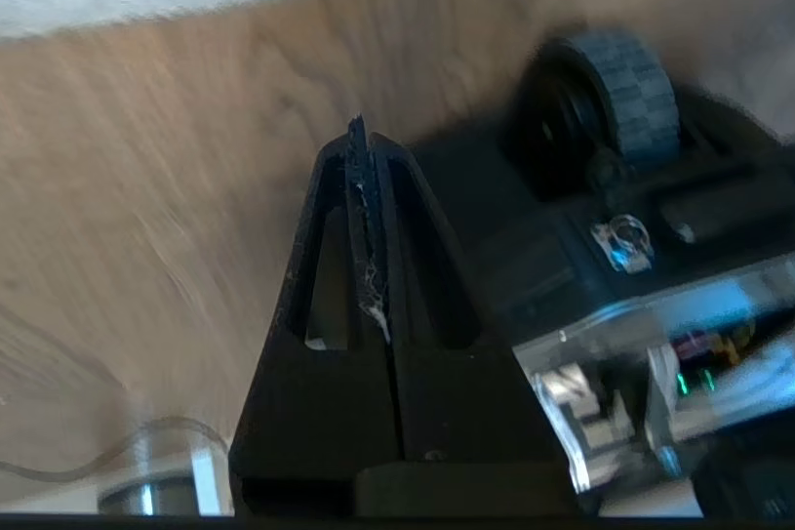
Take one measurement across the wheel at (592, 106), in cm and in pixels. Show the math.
Real size ≈ 13.5 cm
Edge pixels: (505, 135), (669, 81)
Apparent size = √((669 − 505)² + (135 − 81)²) = 173 px
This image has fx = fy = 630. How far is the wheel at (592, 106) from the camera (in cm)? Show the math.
Distance from the camera = focal length × real size ÷ apparent size = 630 × 13.5 ÷ 173 = 49.2 cm
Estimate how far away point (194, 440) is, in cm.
114.2
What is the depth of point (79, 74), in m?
0.444
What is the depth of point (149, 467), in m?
1.199
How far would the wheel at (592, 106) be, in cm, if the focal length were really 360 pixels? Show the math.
Distance from the camera = focal length × real size ÷ apparent size = 360 × 13.5 ÷ 173 = 28.1 cm
